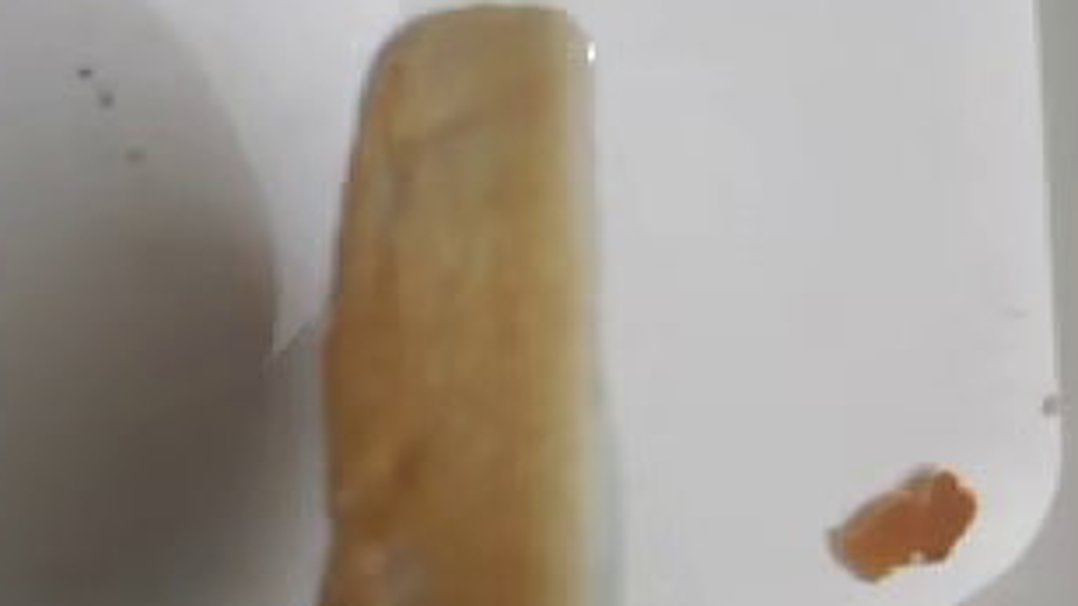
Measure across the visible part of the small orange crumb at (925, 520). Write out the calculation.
Real size: about 2.3 cm
Edge pixels: (847, 570), (968, 493)
Apparent size = sqrt((968 - 847)^2 + (570 - 493)^2) = 143 px
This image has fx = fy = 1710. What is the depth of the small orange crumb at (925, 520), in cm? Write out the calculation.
Depth = focal length * real size / apparent size = 1710 * 2.3 / 143 = 27.5 cm
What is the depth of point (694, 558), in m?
0.241
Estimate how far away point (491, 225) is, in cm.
9.3
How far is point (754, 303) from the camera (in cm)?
23.3
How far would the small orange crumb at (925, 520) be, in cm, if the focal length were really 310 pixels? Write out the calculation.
Depth = focal length * real size / apparent size = 310 * 2.3 / 143 = 5.0 cm
